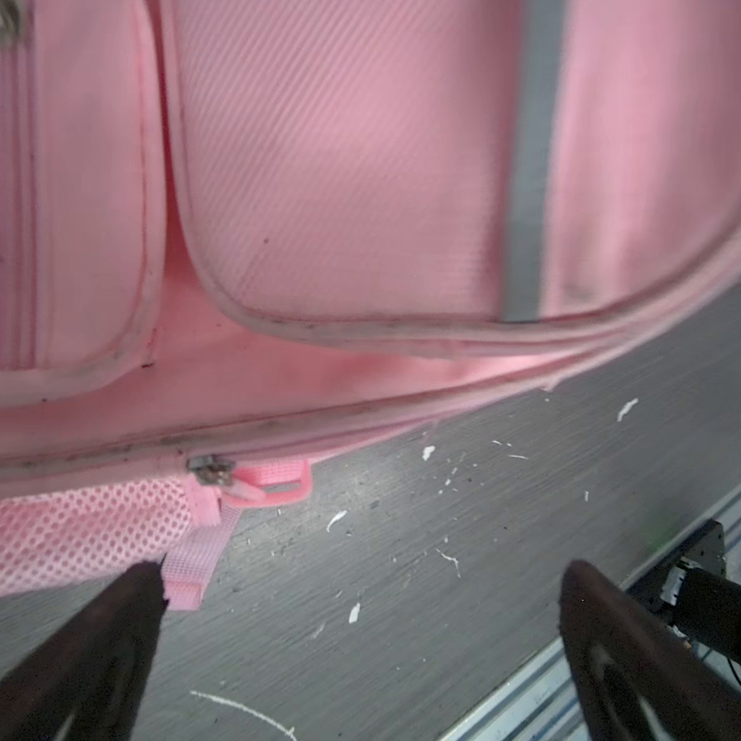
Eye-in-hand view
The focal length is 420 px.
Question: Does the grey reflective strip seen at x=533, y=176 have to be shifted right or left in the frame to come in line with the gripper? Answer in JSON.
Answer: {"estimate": "left"}

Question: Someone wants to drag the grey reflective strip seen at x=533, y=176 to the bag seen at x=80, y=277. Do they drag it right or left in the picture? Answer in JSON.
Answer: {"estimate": "left"}

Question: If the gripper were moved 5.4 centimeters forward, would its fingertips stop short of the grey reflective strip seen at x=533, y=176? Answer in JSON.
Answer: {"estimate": false}

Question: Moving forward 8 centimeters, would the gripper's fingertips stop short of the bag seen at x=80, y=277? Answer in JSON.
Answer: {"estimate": false}

